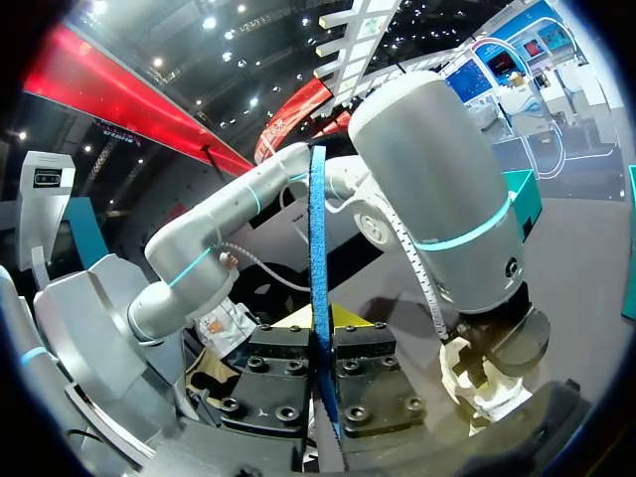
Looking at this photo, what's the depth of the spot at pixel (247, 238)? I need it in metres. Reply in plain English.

Approximately 2.62 meters.

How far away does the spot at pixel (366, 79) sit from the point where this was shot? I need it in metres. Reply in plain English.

I'd say 6.01 meters.

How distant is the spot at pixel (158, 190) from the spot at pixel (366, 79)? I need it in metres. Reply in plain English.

It's about 7.95 meters.

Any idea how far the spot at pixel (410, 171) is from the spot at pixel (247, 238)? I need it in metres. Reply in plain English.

roughly 2.70 meters

